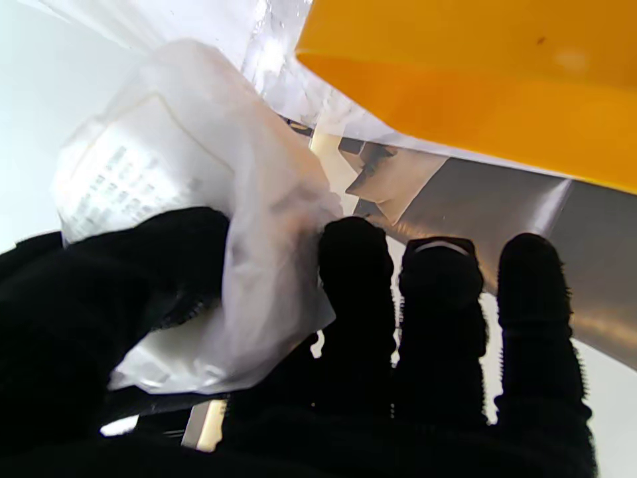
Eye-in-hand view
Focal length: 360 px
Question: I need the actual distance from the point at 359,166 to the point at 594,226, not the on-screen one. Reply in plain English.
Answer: Measured point to point, the point at 359,166 and the point at 594,226 are 47.8 cm apart.

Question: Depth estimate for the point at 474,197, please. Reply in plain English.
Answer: From the look of it, the point at 474,197 is 54.7 cm from the camera.

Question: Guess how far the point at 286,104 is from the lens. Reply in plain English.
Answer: The scene depth at the point at 286,104 is 69.9 cm.

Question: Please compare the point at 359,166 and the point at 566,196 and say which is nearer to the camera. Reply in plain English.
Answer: Of the point at 359,166 and the point at 566,196, the one in front from the camera's view is the point at 566,196.

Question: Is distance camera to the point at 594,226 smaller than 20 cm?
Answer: Nope

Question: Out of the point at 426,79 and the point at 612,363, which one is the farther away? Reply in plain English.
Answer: In terms of distance to the camera, between the point at 426,79 and the point at 612,363 the larger belongs to the point at 612,363.

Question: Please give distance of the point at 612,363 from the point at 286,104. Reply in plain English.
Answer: As the crow flies, the point at 612,363 to the point at 286,104 is 63.7 cm.

